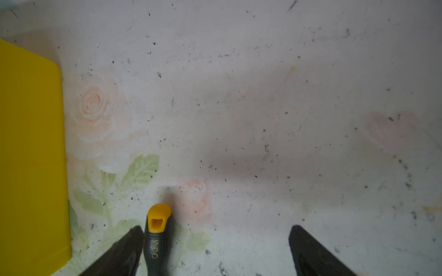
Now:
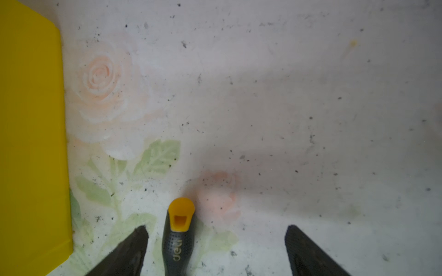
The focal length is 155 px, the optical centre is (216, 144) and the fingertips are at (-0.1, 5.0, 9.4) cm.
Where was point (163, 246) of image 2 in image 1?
[143, 246]
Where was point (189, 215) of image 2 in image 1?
[165, 218]
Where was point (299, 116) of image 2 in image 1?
[255, 129]
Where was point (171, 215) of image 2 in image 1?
[149, 219]
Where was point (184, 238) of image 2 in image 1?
[160, 238]
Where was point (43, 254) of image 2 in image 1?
[45, 258]
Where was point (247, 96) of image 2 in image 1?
[211, 114]
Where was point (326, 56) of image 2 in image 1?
[272, 79]
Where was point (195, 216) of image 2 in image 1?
[173, 219]
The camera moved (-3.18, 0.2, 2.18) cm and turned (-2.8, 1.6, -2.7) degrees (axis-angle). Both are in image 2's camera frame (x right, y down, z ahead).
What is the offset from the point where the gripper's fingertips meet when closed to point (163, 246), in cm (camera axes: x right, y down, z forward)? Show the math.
In image 1: (143, 246)
Lens distortion: small
Corrected for the turn = (143, 246) rotated by (2.8, -1.6, 2.7) degrees = (135, 233)
Parallax in x = 135 - 163 = -28 px
Pixels from centre = 135 - 216 = -81 px
Depth = (focal length * move right - pixels from centre * move ahead) / parallax = (155 * (-3.18) - (-81) * 2.18) / (-28) = (-492.9 - (-176.58)) / (-28) = -316.32 / (-28) = 11.3 cm
Right of the camera ~ -3.9 cm
Down from the camera ~ 6.9 cm
Offset = (right, down, depth) - fingertips = (-3.9, 6.9, 11.3) - (-0.1, 5.0, 9.4) = (-3.8, 1.9, 1.9) cm
If I closed now, would that point be between the fingertips? no
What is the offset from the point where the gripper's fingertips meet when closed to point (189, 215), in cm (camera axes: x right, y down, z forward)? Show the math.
In image 1: (165, 218)
Lens distortion: small
Corrected for the turn = (165, 218) rotated by (2.8, -1.6, 2.7) degrees = (158, 207)
Parallax in x = 158 - 189 = -31 px
Pixels from centre = 158 - 216 = -58 px
Depth = (focal length * move right - pixels from centre * move ahead) / parallax = (155 * (-3.18) - (-58) * 2.18) / (-31) = (-492.9 - (-126.44)) / (-31) = -366.46 / (-31) = 11.8 cm
Right of the camera ~ -2.1 cm
Down from the camera ~ 5.0 cm
Offset = (right, down, depth) - fingertips = (-2.1, 5.0, 11.8) - (-0.1, 5.0, 9.4) = (-2.0, 0.0, 2.4) cm
If I closed now, would that point be between the fingertips? no
